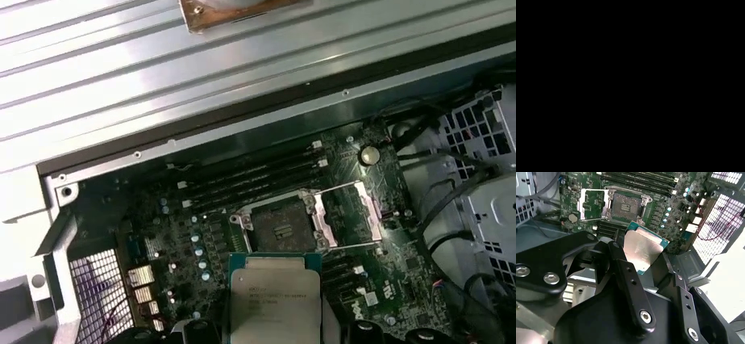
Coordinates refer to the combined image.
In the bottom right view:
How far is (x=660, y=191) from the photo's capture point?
0.950 feet

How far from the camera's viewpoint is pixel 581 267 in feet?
0.335

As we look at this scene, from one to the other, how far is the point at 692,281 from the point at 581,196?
0.819ft

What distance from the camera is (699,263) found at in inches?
10.74

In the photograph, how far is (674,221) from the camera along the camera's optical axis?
327 mm

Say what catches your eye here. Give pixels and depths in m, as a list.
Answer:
- rounded black housing [541,258]: 0.068 m

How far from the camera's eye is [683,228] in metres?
0.332

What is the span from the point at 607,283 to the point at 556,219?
0.328 metres

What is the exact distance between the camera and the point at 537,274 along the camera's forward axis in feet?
0.197

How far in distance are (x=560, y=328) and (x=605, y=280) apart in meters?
0.046

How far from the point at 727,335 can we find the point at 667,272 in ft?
0.200

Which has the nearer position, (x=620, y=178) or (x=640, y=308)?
(x=640, y=308)

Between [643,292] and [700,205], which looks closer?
[643,292]

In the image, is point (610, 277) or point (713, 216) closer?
point (610, 277)

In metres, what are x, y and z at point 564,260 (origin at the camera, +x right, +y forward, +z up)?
(-0.036, 0.079, -0.002)

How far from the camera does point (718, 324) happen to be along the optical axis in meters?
0.085

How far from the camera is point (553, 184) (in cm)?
25.2

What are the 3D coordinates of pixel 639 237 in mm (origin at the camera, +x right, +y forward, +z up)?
(9, 139, 19)
